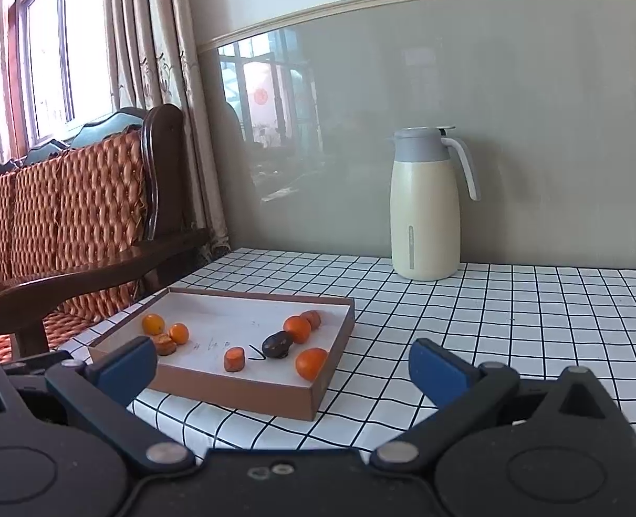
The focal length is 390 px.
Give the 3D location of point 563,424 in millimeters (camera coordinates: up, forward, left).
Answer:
(-32, 60, -48)

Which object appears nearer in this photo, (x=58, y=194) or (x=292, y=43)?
(x=292, y=43)

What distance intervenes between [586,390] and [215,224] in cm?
101.7

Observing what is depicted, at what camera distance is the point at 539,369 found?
414 mm

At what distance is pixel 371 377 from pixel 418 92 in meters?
0.569

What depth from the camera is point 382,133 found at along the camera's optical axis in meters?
0.796

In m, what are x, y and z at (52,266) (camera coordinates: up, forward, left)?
(-0.032, 1.118, 0.901)

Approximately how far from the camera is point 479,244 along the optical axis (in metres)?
0.771

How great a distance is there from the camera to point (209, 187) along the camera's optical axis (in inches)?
39.10

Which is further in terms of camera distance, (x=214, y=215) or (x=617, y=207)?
(x=214, y=215)

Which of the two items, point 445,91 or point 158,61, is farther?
point 158,61

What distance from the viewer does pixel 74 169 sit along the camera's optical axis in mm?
1044

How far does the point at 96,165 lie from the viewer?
3.208 ft

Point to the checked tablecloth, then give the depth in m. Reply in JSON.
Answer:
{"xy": [530, 328], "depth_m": 0.505}

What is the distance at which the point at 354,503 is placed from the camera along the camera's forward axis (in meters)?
0.047

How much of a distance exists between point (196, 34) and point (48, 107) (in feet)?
3.958

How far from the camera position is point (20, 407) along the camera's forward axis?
5.6cm

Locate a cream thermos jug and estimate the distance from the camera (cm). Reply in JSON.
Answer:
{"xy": [426, 207], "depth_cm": 66.4}

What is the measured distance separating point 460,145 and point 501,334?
32.0cm
